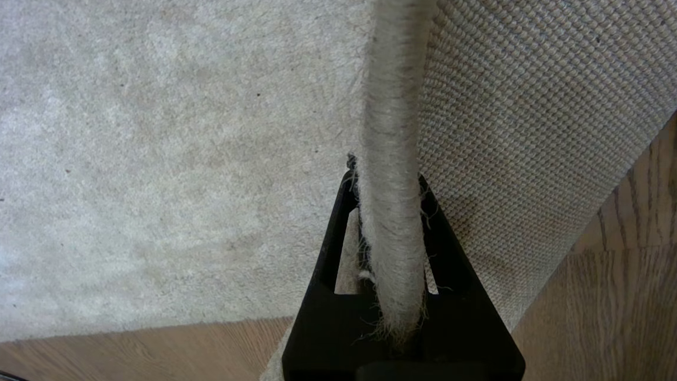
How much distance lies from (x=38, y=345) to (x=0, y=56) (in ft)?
1.49

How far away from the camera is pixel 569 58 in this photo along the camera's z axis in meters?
0.20

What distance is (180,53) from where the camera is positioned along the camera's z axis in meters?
0.27

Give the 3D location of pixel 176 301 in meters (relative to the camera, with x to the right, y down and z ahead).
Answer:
(-0.185, 0.128, 0.440)

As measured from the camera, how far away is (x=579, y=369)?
410 millimetres

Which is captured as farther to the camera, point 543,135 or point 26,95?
point 26,95

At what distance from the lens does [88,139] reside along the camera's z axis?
1.073 feet

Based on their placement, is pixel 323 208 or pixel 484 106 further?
pixel 323 208

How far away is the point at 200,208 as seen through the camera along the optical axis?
352 mm

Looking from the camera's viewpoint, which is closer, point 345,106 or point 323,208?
point 345,106

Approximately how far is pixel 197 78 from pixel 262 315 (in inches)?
10.60

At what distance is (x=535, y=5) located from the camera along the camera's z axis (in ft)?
0.62

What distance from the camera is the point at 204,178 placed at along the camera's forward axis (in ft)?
1.09

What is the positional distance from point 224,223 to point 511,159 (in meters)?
0.25

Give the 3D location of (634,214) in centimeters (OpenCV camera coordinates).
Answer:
(23.1, 1.8, 28.6)

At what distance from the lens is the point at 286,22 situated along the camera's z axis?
0.815ft

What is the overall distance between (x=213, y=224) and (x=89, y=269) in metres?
0.18

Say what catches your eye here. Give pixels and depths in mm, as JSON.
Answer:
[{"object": "rug", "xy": [149, 126], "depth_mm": 310}]
